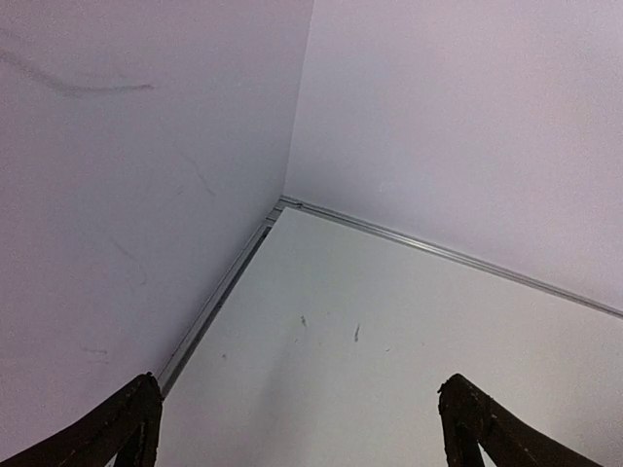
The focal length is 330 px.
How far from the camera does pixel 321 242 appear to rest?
0.473 meters

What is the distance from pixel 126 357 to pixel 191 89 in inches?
9.46

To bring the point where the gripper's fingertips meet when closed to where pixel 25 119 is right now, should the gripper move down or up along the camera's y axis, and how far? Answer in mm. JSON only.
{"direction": "up", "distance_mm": 103}

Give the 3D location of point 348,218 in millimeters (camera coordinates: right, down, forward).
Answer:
(73, -15, 539)

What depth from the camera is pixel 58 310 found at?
17.0 centimetres

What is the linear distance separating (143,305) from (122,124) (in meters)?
0.159

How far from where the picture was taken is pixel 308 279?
1.355 feet

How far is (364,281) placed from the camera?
1.390 feet

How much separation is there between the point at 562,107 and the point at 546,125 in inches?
1.51

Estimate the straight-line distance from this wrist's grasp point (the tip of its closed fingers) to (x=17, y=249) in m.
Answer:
0.160

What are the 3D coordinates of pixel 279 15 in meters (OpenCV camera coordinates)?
(-0.028, -0.249, 0.334)

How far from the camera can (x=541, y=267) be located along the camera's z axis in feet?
1.648

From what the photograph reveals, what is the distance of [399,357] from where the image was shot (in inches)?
13.29

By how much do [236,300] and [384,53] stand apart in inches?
15.02

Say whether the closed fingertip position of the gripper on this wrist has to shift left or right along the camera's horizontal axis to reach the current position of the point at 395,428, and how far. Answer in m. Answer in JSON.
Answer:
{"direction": "right", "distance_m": 0.089}

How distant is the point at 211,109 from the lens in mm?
282

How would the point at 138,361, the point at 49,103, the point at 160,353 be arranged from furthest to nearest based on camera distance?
the point at 160,353 > the point at 138,361 > the point at 49,103

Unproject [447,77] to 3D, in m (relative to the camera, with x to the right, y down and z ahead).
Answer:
(0.201, -0.209, 0.401)

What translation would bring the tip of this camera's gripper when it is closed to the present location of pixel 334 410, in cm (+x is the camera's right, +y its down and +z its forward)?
(2.9, 12.2, 18.9)

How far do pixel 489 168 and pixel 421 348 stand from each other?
11.49 inches

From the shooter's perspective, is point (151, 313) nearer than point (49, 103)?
No

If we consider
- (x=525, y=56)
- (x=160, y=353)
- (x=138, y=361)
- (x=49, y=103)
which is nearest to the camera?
(x=49, y=103)

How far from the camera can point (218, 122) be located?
11.85 inches

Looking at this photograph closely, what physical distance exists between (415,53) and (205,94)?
0.300 m

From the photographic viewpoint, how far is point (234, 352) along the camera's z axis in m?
0.317

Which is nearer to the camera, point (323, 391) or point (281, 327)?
point (323, 391)

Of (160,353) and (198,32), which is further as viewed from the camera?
(160,353)
